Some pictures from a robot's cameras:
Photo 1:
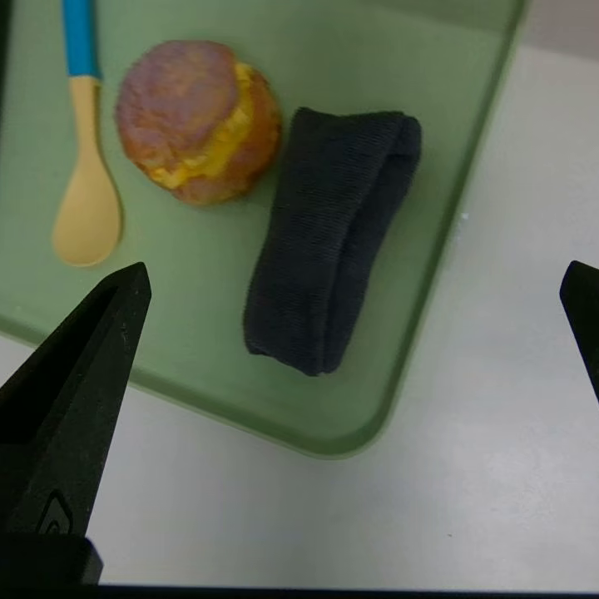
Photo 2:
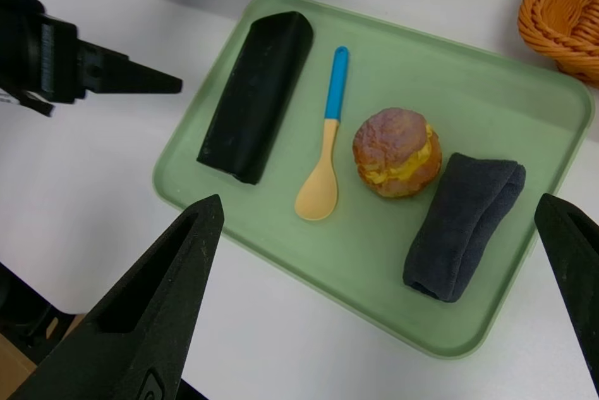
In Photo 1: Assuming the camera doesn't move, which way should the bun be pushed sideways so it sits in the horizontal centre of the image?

Right

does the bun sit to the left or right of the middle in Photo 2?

Right

